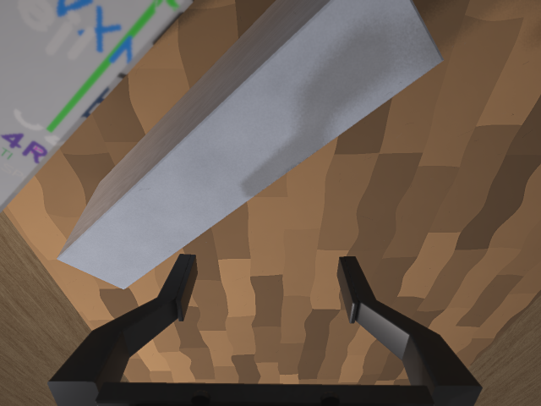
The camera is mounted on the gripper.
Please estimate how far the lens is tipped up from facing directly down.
about 42°
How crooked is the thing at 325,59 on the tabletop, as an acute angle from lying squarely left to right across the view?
about 42°
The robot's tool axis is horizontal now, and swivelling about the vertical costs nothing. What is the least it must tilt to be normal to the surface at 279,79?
about 90°
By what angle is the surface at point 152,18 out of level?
about 0°
